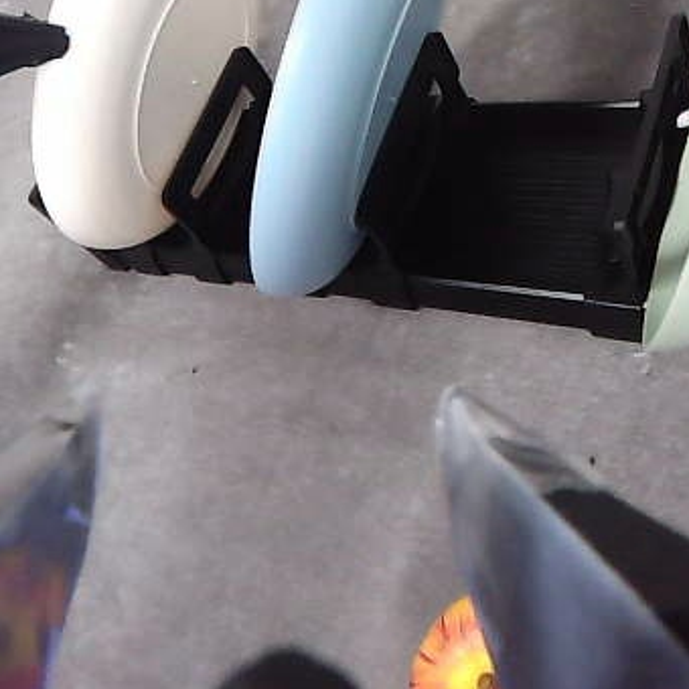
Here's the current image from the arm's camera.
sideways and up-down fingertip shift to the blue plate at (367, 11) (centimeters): 3 right, 3 up
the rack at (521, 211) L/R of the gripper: right
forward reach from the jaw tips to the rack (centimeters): 30
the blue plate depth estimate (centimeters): 32
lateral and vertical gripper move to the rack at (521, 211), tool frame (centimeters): 12 right, 7 down
